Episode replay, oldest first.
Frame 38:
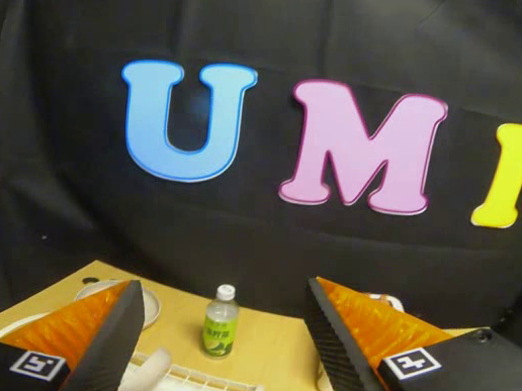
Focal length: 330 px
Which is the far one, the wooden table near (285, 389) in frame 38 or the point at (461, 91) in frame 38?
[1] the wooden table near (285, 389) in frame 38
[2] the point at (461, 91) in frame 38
2
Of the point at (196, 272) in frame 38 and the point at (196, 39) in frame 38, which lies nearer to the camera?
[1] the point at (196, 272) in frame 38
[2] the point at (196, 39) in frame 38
2
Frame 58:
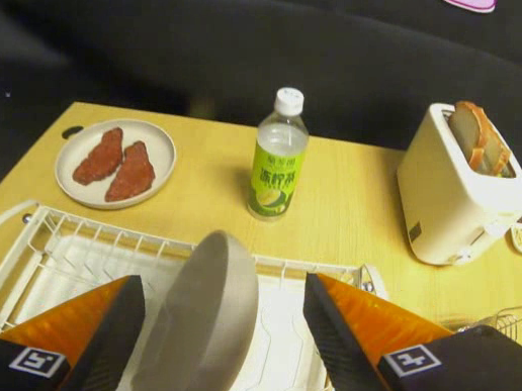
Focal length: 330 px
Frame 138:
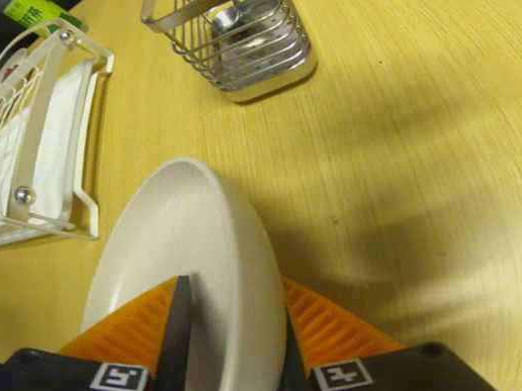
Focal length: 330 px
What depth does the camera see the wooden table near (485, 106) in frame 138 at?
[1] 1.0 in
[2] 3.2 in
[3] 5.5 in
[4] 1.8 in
3
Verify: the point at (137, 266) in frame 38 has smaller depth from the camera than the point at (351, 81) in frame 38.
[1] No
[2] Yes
1
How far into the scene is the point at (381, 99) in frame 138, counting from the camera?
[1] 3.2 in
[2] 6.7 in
2
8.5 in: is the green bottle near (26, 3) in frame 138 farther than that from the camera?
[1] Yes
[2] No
1
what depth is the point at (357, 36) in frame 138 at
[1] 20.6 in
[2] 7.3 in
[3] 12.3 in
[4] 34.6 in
2
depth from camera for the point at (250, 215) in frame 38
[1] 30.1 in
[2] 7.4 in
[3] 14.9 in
1
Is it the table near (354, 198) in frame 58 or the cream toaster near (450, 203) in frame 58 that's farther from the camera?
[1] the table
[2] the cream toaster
1
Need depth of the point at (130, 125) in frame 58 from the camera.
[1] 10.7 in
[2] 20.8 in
2
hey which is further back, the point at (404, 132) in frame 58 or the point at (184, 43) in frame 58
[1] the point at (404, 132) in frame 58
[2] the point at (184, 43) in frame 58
1
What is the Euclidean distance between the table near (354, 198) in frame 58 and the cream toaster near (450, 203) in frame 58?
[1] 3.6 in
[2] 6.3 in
2
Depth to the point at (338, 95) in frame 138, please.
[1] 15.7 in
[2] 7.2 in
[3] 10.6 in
2
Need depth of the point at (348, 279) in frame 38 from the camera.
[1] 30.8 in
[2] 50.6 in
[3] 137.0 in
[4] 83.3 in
1
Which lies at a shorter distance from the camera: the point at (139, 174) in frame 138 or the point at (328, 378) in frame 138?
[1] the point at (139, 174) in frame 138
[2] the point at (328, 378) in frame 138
2
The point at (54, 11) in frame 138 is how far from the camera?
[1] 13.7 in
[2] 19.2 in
1
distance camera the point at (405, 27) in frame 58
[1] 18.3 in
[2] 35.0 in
1
